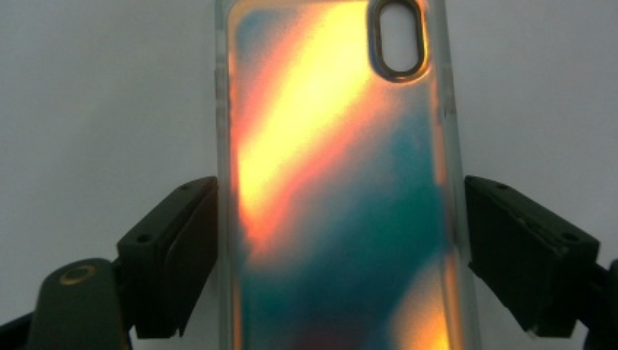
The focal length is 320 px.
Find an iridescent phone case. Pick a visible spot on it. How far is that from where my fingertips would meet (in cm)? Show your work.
Where the fingertips would meet: pixel (336, 196), depth: about 11.4 cm
Iridescent phone case: pixel (344, 251), depth: about 8.7 cm
Forward = object depth - fingertip depth = 8.7 - 11.4 = -2.7 cm
Right of the fingertips: about 0.0 cm
Down from the fingertips: about 1.4 cm
Distance = sqrt(forward^2 + right^2 + down^2) = sqrt((-2.7)^2 + 0.0^2 + 1.4^2) = 3.0 cm
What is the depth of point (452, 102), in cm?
10.2
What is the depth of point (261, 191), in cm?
8.9
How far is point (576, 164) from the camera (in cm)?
10.6
